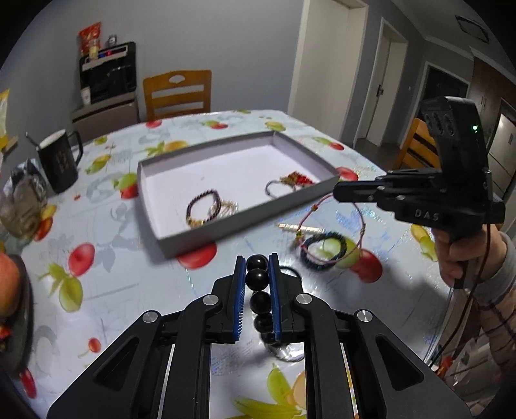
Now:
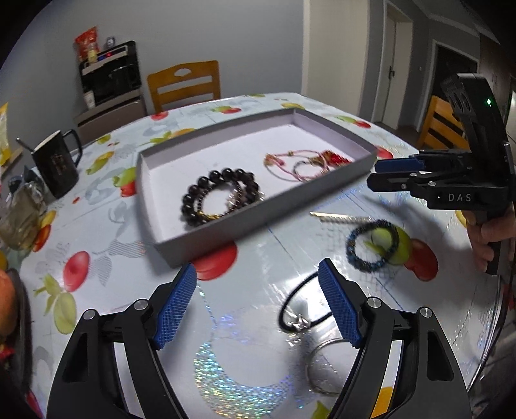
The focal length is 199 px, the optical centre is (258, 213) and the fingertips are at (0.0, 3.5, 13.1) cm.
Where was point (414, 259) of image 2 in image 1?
[360, 265]
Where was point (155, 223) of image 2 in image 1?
[153, 223]
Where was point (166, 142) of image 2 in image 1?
[162, 155]
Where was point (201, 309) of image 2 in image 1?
[188, 290]
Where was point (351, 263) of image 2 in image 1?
[303, 263]
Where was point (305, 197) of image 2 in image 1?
[273, 210]
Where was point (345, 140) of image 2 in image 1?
[313, 163]
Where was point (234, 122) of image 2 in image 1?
[222, 141]
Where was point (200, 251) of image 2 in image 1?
[188, 247]
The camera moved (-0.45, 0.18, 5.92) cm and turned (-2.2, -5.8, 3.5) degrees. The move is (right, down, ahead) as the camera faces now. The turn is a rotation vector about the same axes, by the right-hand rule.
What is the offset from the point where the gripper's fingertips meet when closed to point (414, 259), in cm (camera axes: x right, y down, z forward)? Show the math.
Match in image 1: (360, 265)
Lens distortion: too large to triangulate
Estimated depth ≈ 15.3 cm
Right of the camera ≈ 16.0 cm
Down from the camera ≈ 4.8 cm
Offset = (right, down, depth) - fingertips = (16.0, 4.8, 15.3) - (0.0, 3.5, 13.1) = (16.0, 1.3, 2.2) cm
If I closed now, would that point be between the fingertips? no
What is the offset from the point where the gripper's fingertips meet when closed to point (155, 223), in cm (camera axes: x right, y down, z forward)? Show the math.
Match in image 1: (153, 223)
Lens distortion: too large to triangulate
Estimated depth ≈ 18.3 cm
Right of the camera ≈ -10.5 cm
Down from the camera ≈ 1.1 cm
Offset = (right, down, depth) - fingertips = (-10.5, 1.1, 18.3) - (0.0, 3.5, 13.1) = (-10.5, -2.4, 5.2) cm
If I closed now, would that point be between the fingertips? no
